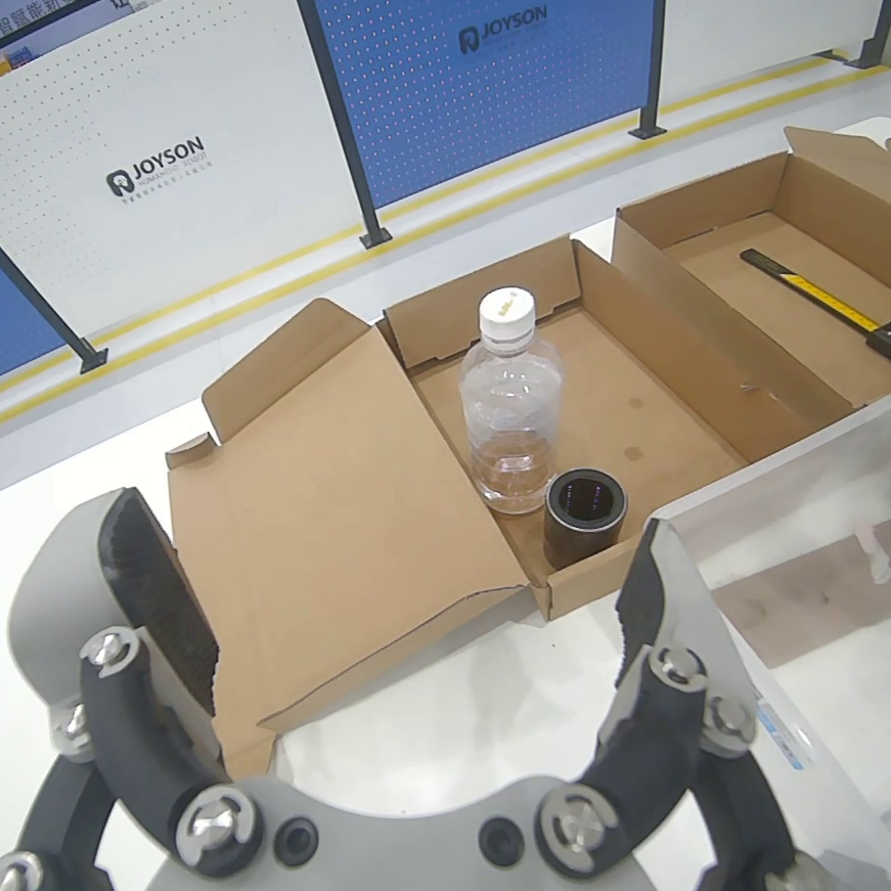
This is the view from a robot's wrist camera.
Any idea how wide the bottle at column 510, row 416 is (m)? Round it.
0.06 meters

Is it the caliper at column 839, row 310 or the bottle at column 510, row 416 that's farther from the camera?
the caliper

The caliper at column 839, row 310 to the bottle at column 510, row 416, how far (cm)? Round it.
38 centimeters

